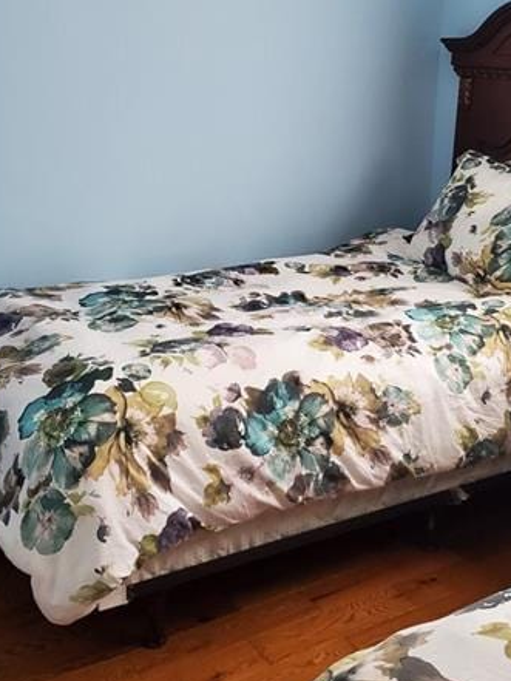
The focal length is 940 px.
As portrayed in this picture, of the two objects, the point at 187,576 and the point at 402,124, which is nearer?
the point at 187,576

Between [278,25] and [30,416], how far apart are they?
1679mm

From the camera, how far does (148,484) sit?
193 cm

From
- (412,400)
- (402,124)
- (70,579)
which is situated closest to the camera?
(70,579)

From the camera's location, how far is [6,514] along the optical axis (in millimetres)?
1960

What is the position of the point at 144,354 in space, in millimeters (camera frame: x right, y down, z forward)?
(-249, 30, 2108)

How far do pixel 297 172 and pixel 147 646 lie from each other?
170cm

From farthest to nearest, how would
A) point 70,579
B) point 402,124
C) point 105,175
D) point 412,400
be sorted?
point 402,124 > point 105,175 > point 412,400 > point 70,579

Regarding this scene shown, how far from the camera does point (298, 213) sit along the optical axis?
10.7 feet

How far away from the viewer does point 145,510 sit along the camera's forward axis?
6.31 feet

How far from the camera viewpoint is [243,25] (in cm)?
295

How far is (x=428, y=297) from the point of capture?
8.62 feet

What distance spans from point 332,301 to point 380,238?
0.73 metres

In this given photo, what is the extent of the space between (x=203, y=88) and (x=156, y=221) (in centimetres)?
44

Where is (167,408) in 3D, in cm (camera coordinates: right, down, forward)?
(-18, 14, 198)

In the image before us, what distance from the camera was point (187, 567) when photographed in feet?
6.90

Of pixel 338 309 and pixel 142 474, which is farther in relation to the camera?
pixel 338 309

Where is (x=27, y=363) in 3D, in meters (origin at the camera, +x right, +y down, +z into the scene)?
(-0.52, 0.05, 2.12)

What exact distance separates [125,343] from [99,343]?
0.06m

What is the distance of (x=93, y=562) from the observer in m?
1.87

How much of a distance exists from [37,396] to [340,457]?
0.69 meters

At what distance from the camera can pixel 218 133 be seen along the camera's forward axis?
3.00 meters
